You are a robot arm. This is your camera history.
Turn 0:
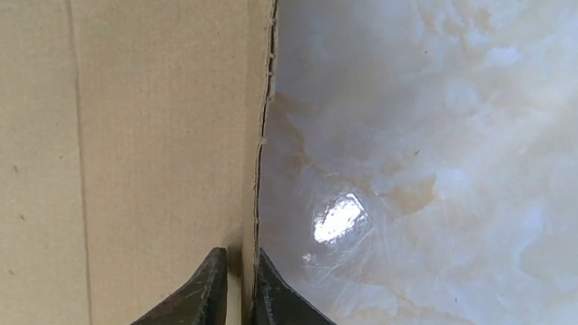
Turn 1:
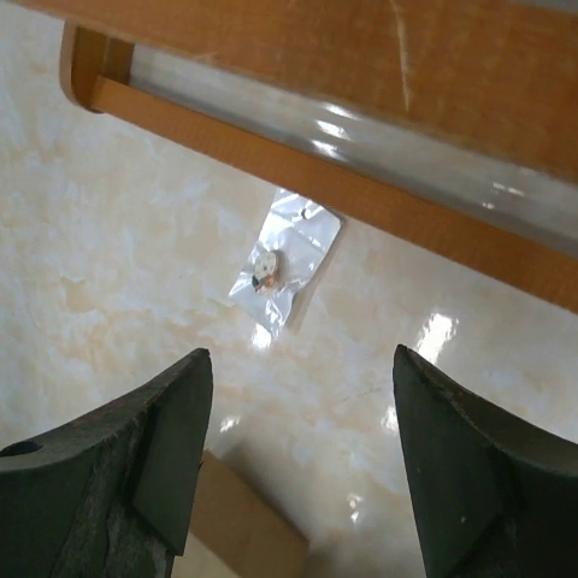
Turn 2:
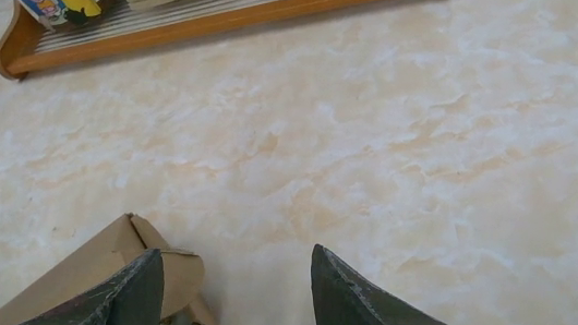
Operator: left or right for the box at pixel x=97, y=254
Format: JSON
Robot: {"value": "left"}
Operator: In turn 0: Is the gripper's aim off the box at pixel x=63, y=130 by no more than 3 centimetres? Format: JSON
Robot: {"value": false}
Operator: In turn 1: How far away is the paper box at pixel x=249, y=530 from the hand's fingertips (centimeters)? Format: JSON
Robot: {"value_cm": 18.3}
